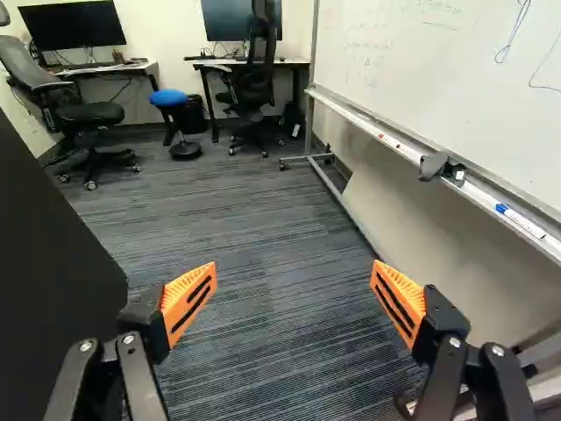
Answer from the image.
Locate a black bin with one point. Return JSON.
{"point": [195, 115]}
Check which of the point at [68, 166] and the point at [429, 301] is farther from the camera. Return JSON.
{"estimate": "point at [68, 166]"}
Give me the depth of the point at [451, 324]. Measure in centimetres. Return JSON.
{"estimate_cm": 11}
